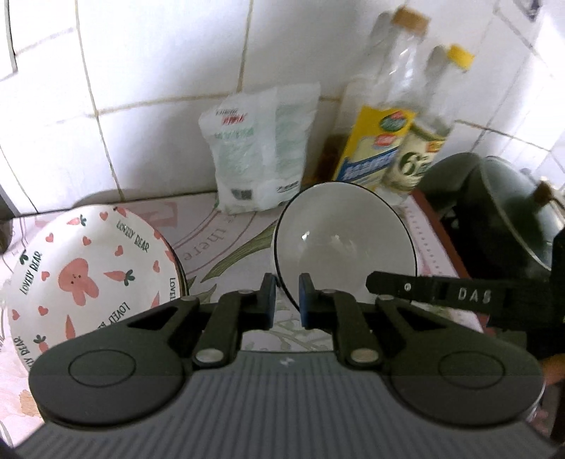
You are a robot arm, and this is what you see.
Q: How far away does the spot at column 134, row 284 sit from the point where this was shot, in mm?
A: ~213 millimeters
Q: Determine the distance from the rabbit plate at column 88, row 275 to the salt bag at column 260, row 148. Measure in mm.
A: ~216 millimeters
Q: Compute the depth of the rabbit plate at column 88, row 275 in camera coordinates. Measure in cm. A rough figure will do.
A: ~20 centimeters
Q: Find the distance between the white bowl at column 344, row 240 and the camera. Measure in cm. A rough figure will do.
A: ~19 centimeters
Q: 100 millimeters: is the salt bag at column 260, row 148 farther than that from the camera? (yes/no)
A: yes
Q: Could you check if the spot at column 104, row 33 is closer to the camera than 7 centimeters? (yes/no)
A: no
